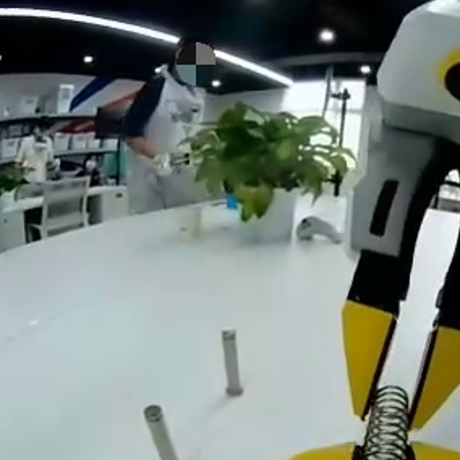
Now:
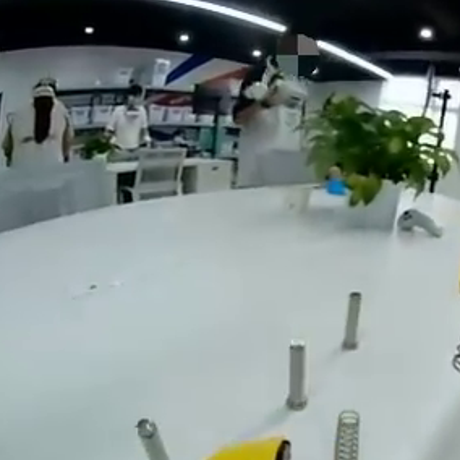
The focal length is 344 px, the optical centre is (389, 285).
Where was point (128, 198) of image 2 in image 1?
[37, 236]
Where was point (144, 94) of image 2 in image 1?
[50, 123]
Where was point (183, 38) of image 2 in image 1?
[87, 59]
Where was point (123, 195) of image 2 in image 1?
[32, 233]
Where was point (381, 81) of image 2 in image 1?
[282, 89]
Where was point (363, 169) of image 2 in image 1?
[253, 179]
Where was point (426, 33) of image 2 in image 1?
[327, 35]
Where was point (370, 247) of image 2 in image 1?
[266, 263]
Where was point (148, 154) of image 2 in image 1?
[53, 187]
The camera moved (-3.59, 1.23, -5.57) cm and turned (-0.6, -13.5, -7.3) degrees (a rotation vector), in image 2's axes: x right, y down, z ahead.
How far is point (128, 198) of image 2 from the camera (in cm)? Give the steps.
Match in image 1: (37, 236)
Lens distortion: too large to triangulate
Depth ≈ 218.2 cm
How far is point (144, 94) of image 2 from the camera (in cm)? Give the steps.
Match in image 1: (50, 123)
Lens distortion: too large to triangulate
Depth ≈ 334.5 cm
